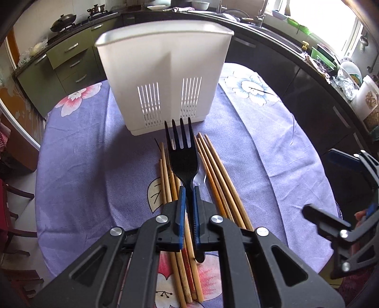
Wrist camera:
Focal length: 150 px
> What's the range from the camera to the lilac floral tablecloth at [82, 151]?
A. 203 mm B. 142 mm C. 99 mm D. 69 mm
A. 203 mm
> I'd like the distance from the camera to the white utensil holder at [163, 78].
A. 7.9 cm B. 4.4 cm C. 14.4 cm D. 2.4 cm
C. 14.4 cm
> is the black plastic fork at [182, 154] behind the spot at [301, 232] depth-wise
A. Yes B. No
B. No
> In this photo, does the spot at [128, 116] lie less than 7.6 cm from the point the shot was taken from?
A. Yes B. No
B. No
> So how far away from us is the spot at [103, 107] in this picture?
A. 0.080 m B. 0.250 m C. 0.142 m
B. 0.250 m
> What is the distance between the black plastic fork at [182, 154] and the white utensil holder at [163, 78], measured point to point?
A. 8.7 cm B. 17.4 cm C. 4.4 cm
A. 8.7 cm
